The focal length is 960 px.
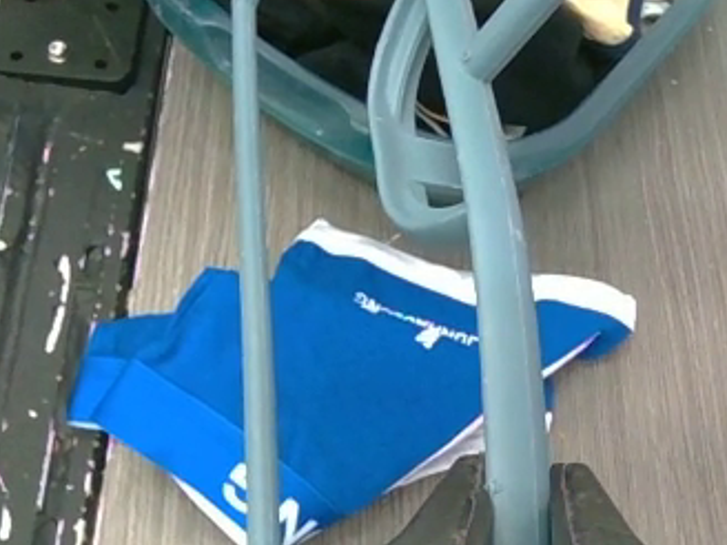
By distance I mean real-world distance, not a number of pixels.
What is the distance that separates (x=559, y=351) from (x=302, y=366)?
0.386ft

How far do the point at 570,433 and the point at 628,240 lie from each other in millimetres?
120

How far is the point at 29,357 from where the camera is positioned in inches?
17.99

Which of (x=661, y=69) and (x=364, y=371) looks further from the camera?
(x=661, y=69)

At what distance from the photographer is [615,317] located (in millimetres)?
448

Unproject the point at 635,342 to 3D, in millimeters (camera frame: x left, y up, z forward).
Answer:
(-139, -35, 476)

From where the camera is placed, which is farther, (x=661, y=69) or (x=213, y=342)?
(x=661, y=69)

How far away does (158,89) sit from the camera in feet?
1.792

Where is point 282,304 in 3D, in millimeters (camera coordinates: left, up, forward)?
(32, -14, 416)

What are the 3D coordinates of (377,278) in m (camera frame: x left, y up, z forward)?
(-0.009, -0.003, 0.461)

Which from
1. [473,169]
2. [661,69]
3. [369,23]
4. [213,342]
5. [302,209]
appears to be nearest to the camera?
[473,169]

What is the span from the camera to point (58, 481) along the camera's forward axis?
42.9cm

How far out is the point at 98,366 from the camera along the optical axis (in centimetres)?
44.1

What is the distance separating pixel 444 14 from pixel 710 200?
404mm

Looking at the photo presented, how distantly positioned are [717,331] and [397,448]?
0.195 meters

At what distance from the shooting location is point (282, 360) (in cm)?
40.5

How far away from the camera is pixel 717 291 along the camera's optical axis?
49.4 cm

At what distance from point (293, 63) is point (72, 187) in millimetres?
136

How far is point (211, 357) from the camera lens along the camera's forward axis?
0.405m

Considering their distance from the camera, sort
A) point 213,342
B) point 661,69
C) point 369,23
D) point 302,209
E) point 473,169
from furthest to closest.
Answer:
1. point 661,69
2. point 302,209
3. point 369,23
4. point 213,342
5. point 473,169

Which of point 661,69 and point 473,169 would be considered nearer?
point 473,169

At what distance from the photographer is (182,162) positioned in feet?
1.697

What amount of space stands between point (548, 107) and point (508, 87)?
23mm
